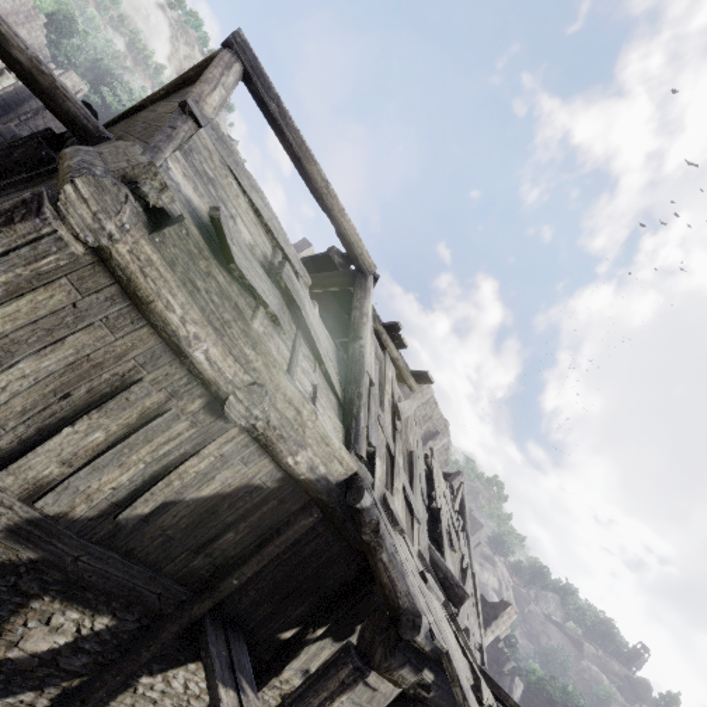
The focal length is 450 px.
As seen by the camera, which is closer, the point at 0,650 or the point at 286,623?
the point at 0,650

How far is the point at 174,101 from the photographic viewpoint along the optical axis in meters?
7.67

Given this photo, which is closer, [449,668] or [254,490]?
[449,668]

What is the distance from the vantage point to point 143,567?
5.66 meters

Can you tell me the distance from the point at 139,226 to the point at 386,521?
4.98 m

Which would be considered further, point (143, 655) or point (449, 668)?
point (143, 655)

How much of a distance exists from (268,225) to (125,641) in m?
5.97

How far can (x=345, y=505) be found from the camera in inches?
275

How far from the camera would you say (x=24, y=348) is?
13.7ft

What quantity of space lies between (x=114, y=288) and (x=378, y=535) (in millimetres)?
4393

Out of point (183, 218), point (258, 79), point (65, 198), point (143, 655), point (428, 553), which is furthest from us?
point (428, 553)

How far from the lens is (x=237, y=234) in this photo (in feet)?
17.1

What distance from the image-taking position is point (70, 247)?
3844mm

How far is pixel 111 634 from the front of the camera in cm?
581

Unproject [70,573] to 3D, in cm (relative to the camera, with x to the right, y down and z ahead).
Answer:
(-315, 246, 509)

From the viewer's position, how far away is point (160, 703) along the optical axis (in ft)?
22.1

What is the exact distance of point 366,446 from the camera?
764 centimetres

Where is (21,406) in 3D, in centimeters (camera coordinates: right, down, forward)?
(-307, 50, 432)

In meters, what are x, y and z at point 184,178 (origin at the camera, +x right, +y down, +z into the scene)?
(-1.78, -1.84, 4.92)

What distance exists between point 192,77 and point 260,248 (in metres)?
4.51

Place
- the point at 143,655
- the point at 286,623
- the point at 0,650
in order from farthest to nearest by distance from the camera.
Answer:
the point at 286,623, the point at 143,655, the point at 0,650

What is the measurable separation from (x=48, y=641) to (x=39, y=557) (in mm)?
1332

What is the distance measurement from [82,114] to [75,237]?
478 centimetres
